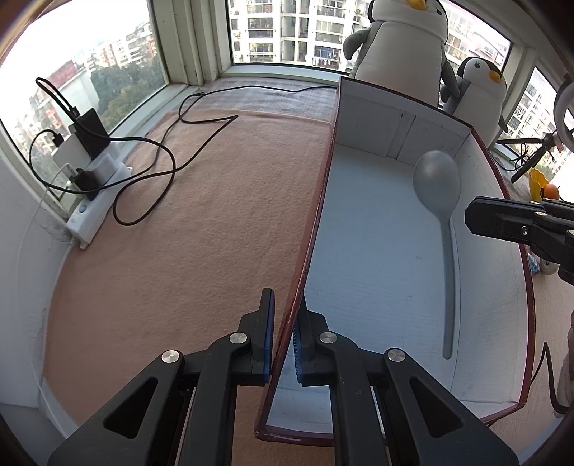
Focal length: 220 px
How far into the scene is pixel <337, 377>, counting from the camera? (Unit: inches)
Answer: 2.3 in.
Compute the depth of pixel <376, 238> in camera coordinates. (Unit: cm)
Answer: 21.5 cm.
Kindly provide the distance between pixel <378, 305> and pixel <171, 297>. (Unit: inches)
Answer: 7.6 in.
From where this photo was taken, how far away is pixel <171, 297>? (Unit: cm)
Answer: 18.5 cm.
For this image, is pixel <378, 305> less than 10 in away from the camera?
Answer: Yes.
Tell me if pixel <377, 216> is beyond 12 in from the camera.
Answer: No.
